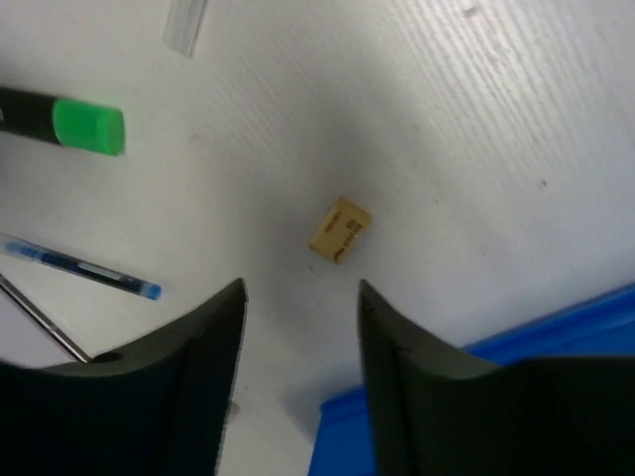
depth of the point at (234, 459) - 340 mm
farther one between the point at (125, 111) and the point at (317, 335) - the point at (317, 335)
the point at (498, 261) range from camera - 218 mm
